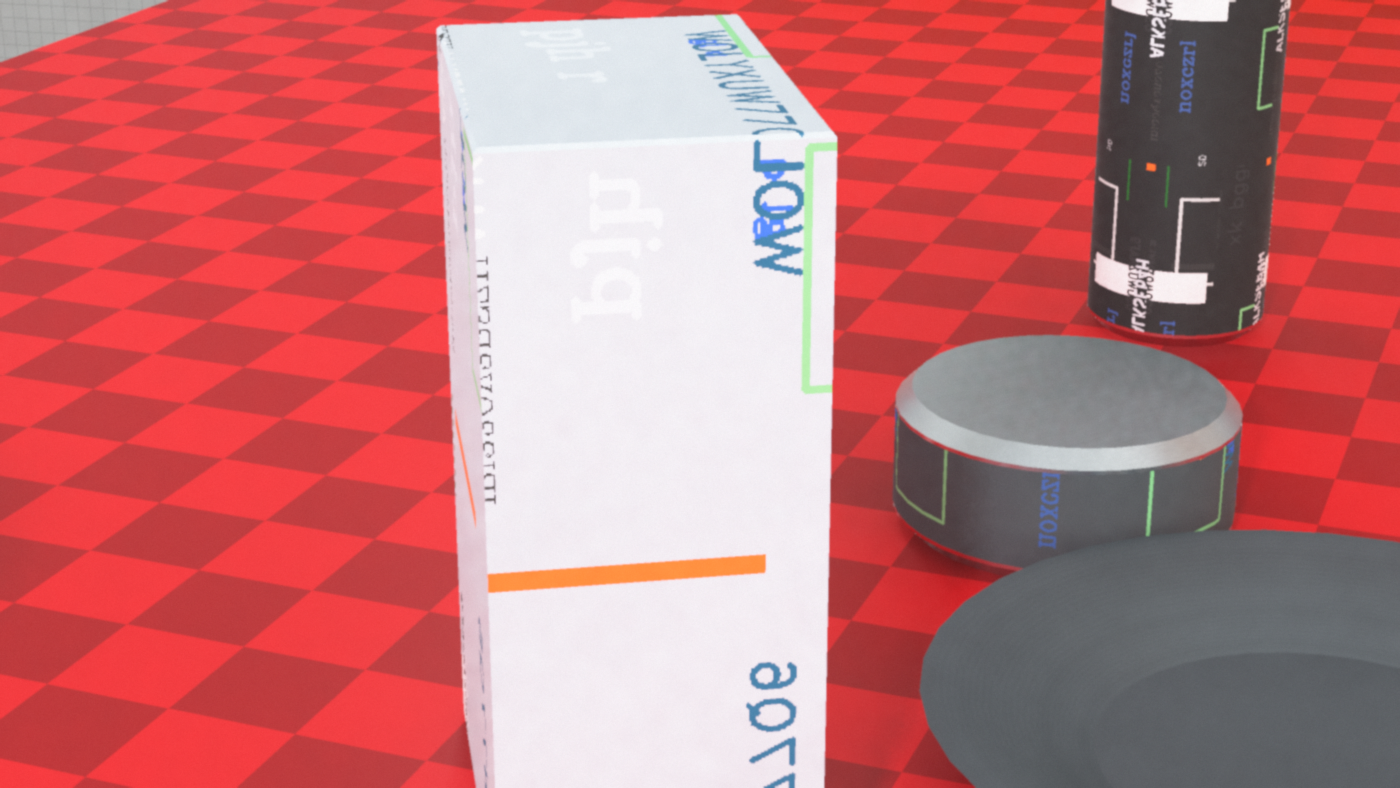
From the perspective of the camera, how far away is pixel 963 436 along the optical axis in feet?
1.916

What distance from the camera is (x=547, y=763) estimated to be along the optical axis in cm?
43.4

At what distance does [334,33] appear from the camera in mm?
1120

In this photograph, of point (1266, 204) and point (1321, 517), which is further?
point (1266, 204)

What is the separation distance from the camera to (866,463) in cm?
65.5

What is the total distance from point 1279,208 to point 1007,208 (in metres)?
0.096

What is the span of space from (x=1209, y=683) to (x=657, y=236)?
0.641ft

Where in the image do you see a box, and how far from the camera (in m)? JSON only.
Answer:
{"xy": [638, 402], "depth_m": 0.412}

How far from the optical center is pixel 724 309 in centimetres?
40.9

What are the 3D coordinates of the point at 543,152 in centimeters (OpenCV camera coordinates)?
(-2.5, -3.9, 39.4)

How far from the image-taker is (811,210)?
1.328 ft

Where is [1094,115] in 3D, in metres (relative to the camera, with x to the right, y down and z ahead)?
(0.158, -0.111, 0.985)

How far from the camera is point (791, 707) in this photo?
0.438 metres

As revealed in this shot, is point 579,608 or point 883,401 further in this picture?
point 883,401

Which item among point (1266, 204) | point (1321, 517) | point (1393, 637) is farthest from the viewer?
point (1266, 204)

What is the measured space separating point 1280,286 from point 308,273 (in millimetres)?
313

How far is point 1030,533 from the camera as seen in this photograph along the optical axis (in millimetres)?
579

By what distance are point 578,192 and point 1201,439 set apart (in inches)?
9.26
